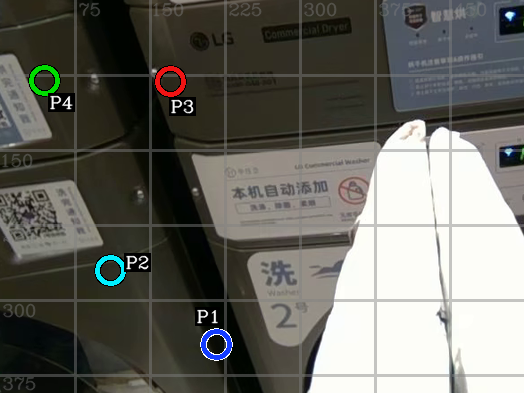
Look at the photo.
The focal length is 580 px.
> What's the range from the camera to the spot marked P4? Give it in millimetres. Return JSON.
{"answer_mm": 580}
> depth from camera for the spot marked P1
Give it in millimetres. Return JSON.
{"answer_mm": 789}
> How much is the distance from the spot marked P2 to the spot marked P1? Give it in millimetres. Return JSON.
{"answer_mm": 178}
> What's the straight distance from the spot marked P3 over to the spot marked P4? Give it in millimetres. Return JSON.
{"answer_mm": 115}
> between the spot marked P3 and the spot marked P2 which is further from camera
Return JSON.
{"answer": "spot marked P2"}
